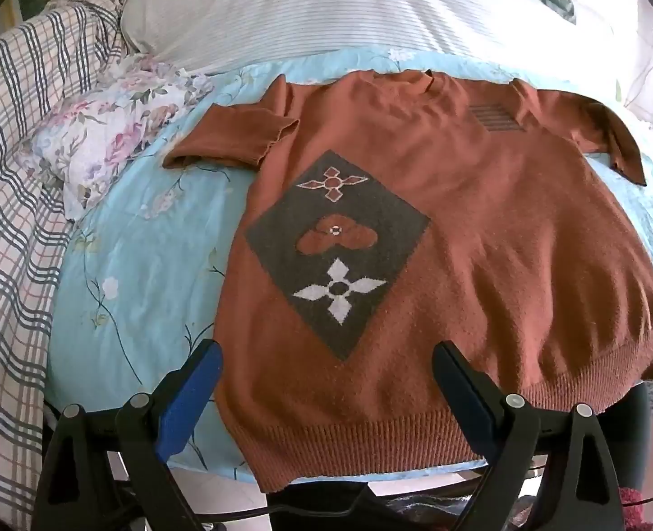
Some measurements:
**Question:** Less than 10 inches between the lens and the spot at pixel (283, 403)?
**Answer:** Yes

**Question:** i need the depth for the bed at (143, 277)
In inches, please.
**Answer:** 9.9

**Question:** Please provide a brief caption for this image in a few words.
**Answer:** Gripper above a knitted top on a bed

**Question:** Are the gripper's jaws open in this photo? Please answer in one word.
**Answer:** Yes

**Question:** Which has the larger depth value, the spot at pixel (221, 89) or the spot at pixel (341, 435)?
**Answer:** spot at pixel (221, 89)

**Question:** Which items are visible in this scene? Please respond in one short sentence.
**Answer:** A knitted top, a floral bedspread, a striped pillow, a floral pillow, plaid fabric and a black robotic gripper are visible.

